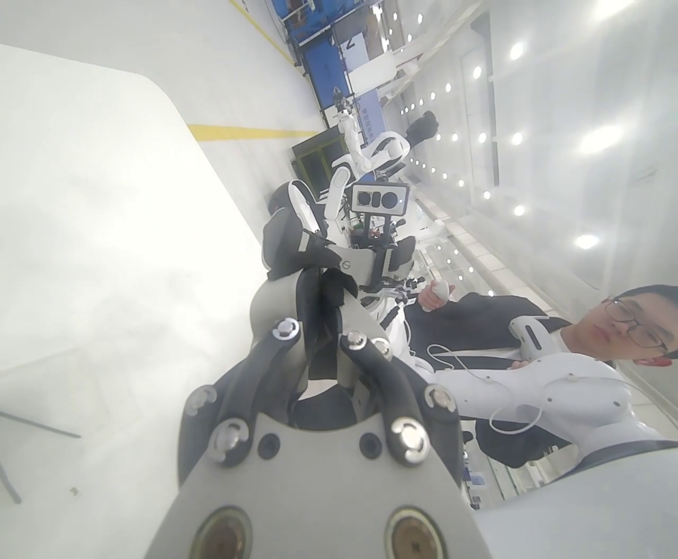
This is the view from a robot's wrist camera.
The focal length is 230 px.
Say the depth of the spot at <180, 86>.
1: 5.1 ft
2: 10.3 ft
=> 1
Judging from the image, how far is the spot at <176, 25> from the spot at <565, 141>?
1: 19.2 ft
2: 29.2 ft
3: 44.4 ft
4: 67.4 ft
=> 1
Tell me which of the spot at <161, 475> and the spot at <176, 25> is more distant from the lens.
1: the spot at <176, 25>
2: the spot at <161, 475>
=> 1
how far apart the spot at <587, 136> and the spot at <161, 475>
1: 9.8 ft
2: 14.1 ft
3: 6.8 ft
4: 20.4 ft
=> 4
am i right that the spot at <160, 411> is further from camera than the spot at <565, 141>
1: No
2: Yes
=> 1
